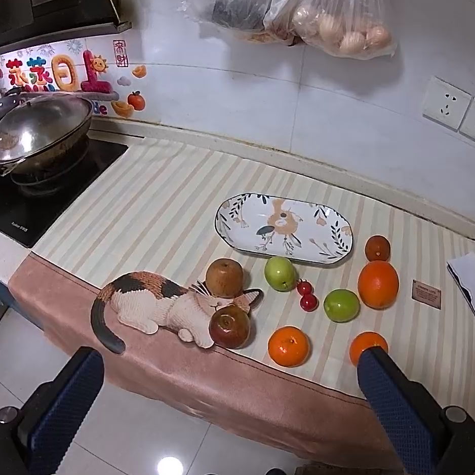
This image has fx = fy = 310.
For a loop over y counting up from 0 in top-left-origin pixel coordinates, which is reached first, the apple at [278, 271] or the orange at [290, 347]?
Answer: The apple
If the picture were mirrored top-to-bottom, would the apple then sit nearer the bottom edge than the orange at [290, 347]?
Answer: Yes
